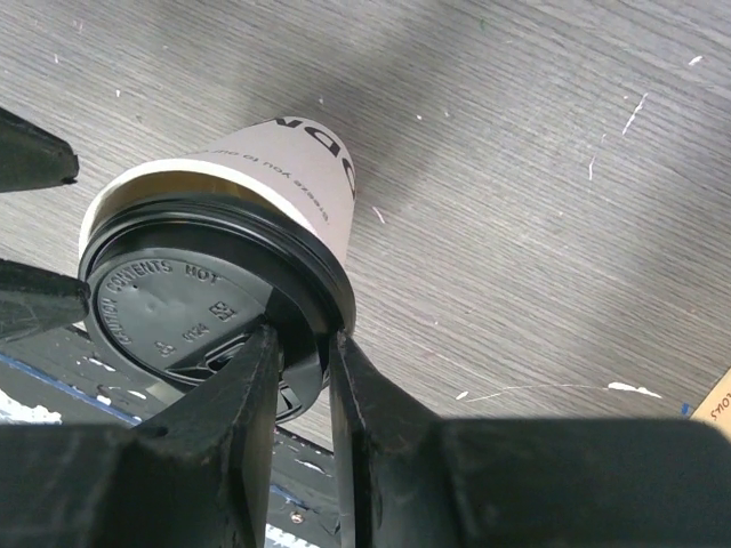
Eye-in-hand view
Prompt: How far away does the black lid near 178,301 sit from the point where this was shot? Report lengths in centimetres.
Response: Around 13.8 centimetres.

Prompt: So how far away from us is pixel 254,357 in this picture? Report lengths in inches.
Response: Around 4.5 inches.

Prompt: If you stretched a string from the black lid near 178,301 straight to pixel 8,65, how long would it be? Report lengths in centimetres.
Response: Around 20.0 centimetres.

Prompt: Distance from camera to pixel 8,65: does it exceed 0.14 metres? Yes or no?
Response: Yes.

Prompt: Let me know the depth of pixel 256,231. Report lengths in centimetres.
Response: Around 13.1 centimetres.

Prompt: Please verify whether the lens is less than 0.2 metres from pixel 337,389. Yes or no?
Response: Yes.

